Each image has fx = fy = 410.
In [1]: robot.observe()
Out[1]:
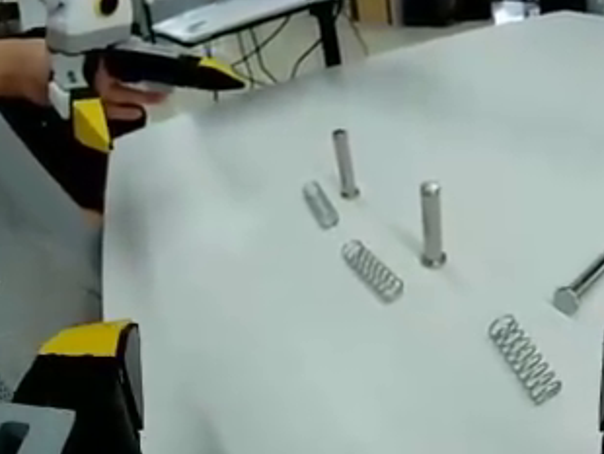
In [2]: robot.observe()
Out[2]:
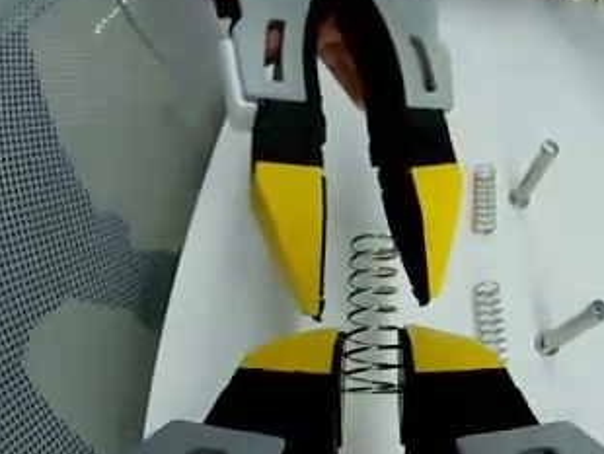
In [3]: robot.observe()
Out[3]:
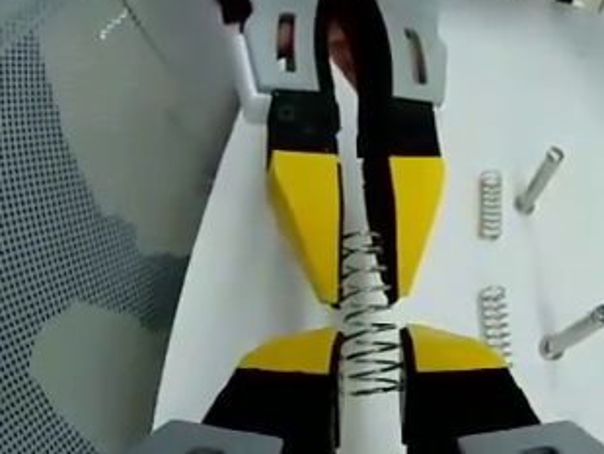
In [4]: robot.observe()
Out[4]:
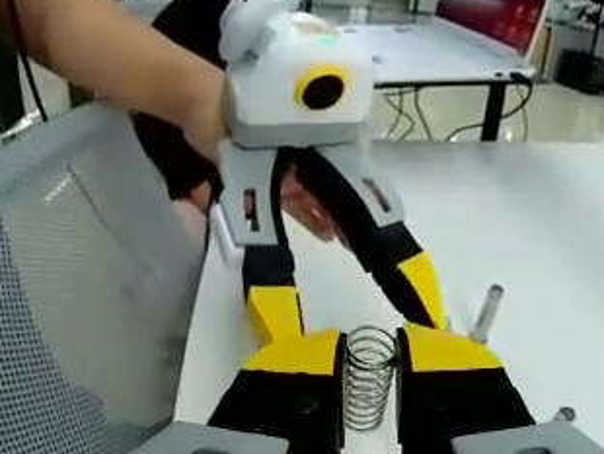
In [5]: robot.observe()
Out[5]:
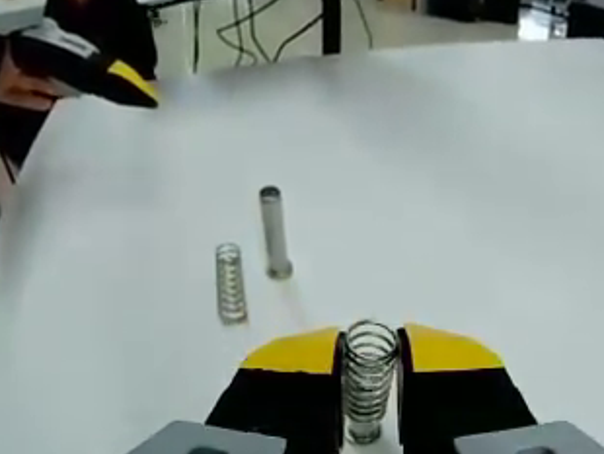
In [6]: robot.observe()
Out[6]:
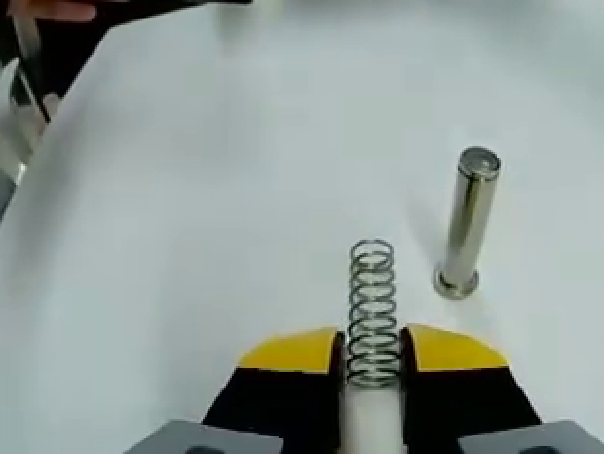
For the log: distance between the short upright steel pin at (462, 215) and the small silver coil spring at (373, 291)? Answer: about 4.7cm
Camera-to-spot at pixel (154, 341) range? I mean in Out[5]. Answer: about 21.2cm
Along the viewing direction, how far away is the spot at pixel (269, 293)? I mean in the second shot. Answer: about 24.1cm
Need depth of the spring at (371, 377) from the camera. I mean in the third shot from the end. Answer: about 12.0cm
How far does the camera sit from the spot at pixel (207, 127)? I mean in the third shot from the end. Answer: about 25.6cm
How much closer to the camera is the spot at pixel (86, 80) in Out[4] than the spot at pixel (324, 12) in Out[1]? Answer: 48.3cm
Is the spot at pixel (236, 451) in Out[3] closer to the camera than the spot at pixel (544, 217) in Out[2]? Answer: yes
